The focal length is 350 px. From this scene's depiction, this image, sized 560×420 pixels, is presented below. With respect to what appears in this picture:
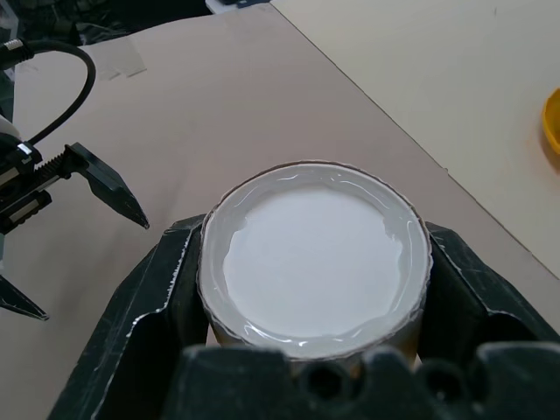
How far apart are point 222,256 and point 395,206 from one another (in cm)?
4.1

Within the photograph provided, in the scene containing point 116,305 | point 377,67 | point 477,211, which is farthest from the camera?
point 377,67

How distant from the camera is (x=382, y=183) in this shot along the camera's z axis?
0.084 metres

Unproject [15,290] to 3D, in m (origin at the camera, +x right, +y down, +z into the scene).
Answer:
(-0.147, 0.046, 0.192)

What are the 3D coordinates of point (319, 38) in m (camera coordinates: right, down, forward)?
(0.061, -0.240, 0.481)

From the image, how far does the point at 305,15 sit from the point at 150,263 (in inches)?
21.99

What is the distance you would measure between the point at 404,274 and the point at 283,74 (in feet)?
1.323

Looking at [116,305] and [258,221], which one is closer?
[116,305]

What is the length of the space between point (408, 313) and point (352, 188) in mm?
33

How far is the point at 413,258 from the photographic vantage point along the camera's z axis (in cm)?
7.1

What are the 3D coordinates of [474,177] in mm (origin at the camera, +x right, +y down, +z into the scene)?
(177, -29, 307)

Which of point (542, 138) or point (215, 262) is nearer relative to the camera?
point (215, 262)

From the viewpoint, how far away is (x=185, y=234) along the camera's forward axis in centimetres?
7.8

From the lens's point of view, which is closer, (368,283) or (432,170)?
(368,283)

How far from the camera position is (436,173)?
31.4 centimetres

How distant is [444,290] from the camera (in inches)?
2.66

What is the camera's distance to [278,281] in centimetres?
7.3

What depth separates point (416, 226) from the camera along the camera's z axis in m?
0.075

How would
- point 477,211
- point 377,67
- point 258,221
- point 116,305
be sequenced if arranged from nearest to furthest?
1. point 116,305
2. point 258,221
3. point 477,211
4. point 377,67

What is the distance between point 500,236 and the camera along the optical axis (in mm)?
270

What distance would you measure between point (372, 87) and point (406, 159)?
0.122 m

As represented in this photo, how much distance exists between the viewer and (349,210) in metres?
0.082

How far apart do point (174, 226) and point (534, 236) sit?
290 mm
